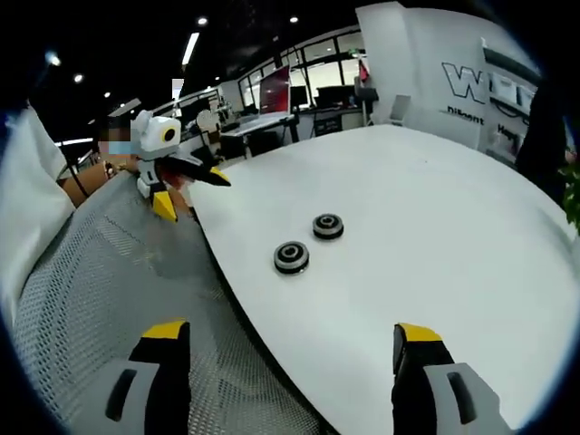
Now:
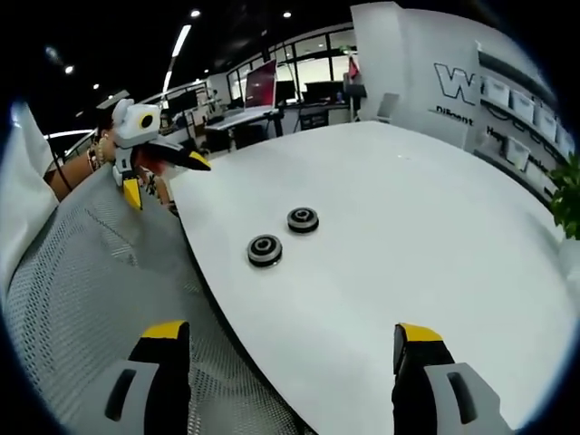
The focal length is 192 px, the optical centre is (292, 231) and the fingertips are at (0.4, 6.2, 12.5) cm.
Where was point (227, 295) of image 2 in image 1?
[254, 303]
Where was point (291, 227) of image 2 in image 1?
[316, 233]
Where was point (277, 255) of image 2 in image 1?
[304, 262]
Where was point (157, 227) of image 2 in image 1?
[178, 235]
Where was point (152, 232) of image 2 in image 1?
[173, 239]
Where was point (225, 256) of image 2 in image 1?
[251, 264]
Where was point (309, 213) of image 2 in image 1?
[334, 219]
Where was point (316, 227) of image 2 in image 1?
[341, 233]
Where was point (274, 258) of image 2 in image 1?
[301, 265]
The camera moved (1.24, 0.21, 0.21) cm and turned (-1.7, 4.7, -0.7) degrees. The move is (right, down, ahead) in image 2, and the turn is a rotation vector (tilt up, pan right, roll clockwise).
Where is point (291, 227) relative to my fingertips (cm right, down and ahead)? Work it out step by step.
Match in image 1: (316, 233)
Lens distortion: small
Corrected for the turn = (316, 233) rotated by (1.7, -4.7, 0.7) degrees = (300, 228)
Shift in x = 300 - 291 = 9 px, too small to triangulate
Depth: about 26.3 cm
Right of the camera = (x - centre x) * depth / focal length = (291 - 292) * 26.3 / 192 = -0.1 cm
Down from the camera = (y - centre y) * depth / focal length = (227 - 231) * 26.3 / 192 = -0.5 cm
Offset = (right, down, depth) - fingertips = (-0.1, -0.5, 26.3) - (0.4, 6.2, 12.5) = (-0.5, -6.7, 13.8) cm
Between the fingers? no
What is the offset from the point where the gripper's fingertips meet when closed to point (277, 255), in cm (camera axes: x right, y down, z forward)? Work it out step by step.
Match in image 1: (304, 262)
Lens distortion: small
Corrected for the turn = (304, 262) rotated by (1.7, -4.7, 0.7) degrees = (288, 256)
Shift in x = 288 - 277 = 11 px
Pixels from centre = 288 - 292 = -4 px
Depth = (focal length * move right - pixels from centre * move ahead) / shift = (192 * 1.24 - (-4) * 0.21) / 11 = (238.08 - (-0.84)) / 11 = 238.92 / 11 = 21.7 cm
Right of the camera = (x - centre x) * depth / focal length = (277 - 292) * 21.7 / 192 = -1.7 cm
Down from the camera = (y - centre y) * depth / focal length = (255 - 231) * 21.7 / 192 = 2.7 cm
Offset = (right, down, depth) - fingertips = (-1.7, 2.7, 21.7) - (0.4, 6.2, 12.5) = (-2.1, -3.5, 9.2) cm
Between the fingers? no
